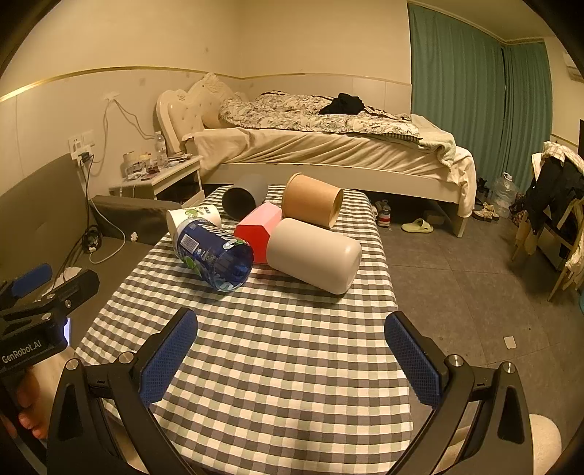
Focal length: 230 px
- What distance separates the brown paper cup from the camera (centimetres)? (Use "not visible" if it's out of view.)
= 36.5
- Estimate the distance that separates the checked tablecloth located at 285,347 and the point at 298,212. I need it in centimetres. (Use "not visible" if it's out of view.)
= 23.6
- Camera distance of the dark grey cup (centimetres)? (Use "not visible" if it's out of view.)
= 40.4
